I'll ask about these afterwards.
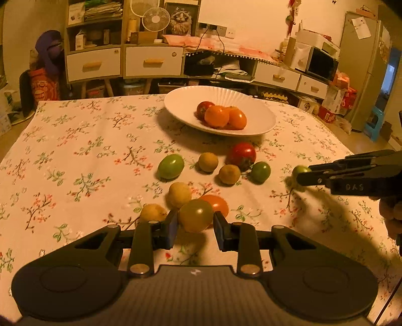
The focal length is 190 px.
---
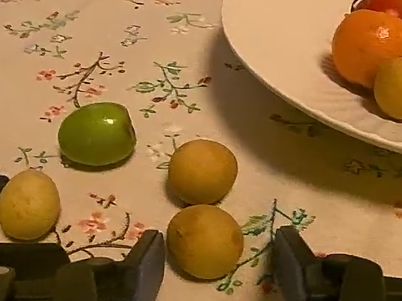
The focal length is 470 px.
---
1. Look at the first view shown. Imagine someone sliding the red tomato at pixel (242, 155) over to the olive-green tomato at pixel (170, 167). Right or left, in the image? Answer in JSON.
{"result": "left"}
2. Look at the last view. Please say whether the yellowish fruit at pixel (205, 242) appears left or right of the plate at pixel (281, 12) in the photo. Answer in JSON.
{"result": "left"}
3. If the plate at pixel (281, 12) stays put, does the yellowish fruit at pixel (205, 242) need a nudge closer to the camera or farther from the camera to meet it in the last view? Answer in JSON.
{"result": "farther"}
